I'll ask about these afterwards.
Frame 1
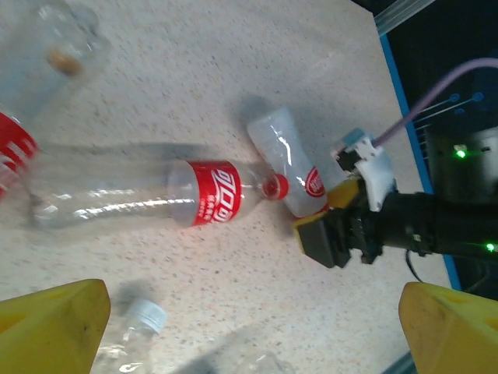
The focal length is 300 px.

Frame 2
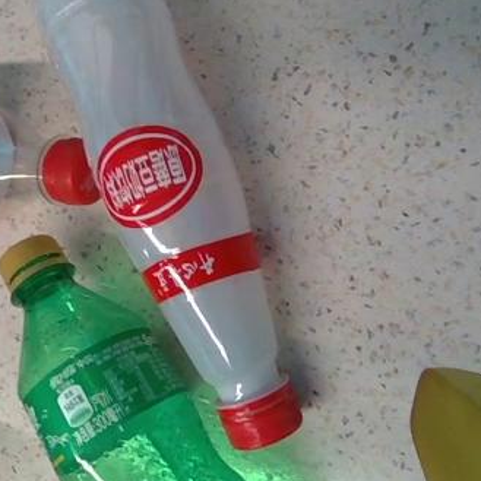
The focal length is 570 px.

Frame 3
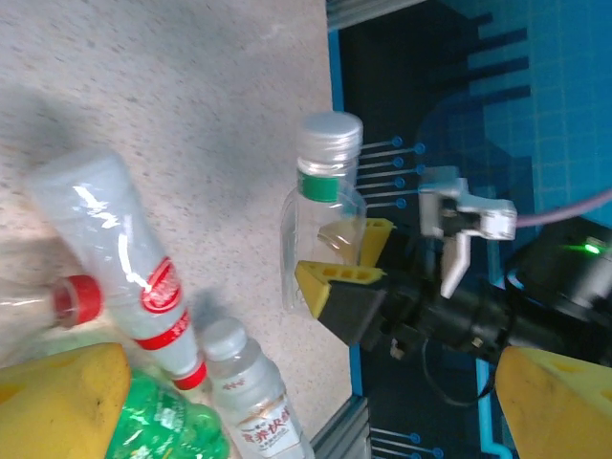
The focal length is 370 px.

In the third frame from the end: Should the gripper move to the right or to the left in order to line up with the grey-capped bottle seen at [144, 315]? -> Left
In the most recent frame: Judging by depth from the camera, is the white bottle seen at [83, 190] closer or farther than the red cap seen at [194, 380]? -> Closer
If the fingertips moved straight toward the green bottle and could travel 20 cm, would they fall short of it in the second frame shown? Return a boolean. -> False
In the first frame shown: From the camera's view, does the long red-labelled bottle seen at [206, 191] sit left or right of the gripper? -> Left
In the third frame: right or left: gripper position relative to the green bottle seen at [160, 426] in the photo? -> Right
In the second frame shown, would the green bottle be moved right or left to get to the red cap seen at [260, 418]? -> Right
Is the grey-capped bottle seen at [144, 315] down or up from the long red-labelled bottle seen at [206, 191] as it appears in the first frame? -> Down
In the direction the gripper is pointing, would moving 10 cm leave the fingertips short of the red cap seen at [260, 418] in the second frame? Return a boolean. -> False
